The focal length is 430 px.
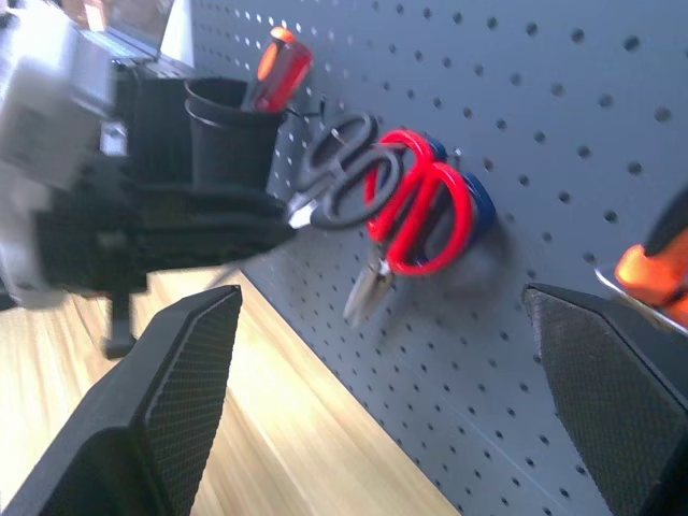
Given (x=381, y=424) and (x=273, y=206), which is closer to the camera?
(x=273, y=206)

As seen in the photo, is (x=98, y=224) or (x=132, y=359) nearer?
(x=132, y=359)

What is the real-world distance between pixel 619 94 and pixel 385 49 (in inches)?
6.00

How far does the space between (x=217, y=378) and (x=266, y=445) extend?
318 mm

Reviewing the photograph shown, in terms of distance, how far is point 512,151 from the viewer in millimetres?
226

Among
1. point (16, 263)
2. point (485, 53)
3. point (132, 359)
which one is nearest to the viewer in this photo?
point (132, 359)

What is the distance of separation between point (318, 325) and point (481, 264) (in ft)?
0.734

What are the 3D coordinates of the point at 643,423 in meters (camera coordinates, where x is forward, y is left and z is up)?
(0.065, -0.047, -0.026)

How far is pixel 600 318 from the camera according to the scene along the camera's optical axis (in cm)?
7.6

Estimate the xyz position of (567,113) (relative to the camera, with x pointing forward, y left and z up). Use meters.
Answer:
(0.200, -0.109, 0.069)

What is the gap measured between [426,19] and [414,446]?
321 millimetres

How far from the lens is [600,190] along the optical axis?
19.7 centimetres

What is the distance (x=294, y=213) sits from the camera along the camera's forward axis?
0.220 meters

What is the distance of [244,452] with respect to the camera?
0.362 m

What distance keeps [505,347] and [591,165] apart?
11.9 centimetres

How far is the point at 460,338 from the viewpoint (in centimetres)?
28.9

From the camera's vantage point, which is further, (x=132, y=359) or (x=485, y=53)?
(x=485, y=53)

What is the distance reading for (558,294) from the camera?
92mm

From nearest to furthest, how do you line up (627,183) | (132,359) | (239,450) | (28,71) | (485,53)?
1. (132,359)
2. (28,71)
3. (627,183)
4. (485,53)
5. (239,450)

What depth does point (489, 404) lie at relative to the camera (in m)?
0.283

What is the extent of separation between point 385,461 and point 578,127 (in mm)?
300

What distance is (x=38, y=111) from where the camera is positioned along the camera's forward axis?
0.394ft

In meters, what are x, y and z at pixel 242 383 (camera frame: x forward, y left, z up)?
(0.427, 0.097, -0.127)
